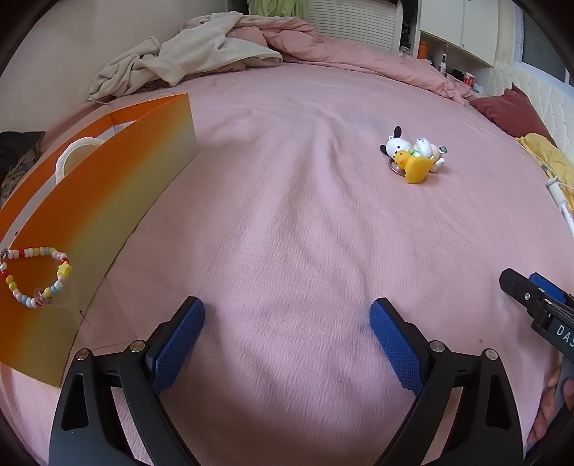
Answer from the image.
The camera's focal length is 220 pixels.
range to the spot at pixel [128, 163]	11 cm
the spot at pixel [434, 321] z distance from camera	10 cm
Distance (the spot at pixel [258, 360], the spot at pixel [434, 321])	10 cm
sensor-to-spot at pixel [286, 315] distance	10 cm
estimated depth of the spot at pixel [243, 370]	8 cm
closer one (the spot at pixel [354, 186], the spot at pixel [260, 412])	the spot at pixel [260, 412]
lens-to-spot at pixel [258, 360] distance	9 cm
